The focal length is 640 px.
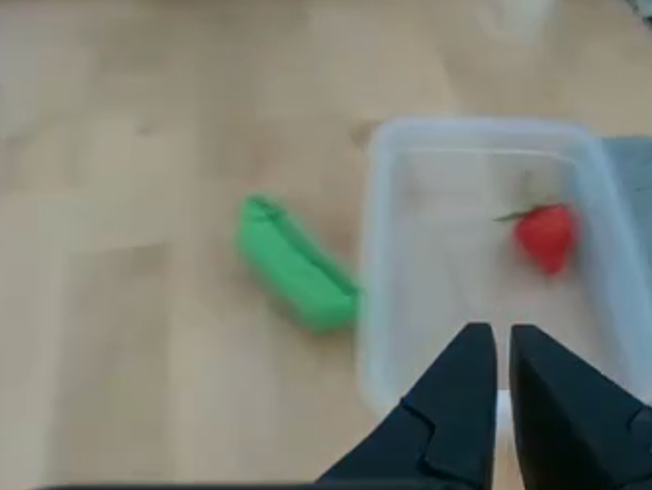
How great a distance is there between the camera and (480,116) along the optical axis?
41.1 centimetres

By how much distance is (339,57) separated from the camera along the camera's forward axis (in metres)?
0.46

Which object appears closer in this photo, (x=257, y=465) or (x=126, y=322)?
(x=257, y=465)

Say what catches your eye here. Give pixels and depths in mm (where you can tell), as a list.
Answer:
- tub (388, 261)
- berry (547, 236): 309 mm
- pod (298, 261): 303 mm

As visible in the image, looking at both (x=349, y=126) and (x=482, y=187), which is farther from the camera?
(x=349, y=126)

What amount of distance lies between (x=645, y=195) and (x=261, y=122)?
0.781 ft

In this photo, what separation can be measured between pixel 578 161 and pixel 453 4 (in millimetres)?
242

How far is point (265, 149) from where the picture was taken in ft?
1.30

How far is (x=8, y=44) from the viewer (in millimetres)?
480

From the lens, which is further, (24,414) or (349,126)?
(349,126)

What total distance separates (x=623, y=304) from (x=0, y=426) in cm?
27.1

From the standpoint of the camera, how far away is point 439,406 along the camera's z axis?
0.07m

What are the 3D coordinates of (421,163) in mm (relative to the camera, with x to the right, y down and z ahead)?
(52, -44, 339)

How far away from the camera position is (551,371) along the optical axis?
0.08 metres

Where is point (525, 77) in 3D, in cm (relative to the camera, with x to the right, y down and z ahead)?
(14.3, -12.1, 43.8)

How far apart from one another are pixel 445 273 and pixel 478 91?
16.5cm

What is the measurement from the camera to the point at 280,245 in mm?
311

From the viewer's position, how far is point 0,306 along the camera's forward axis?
333mm
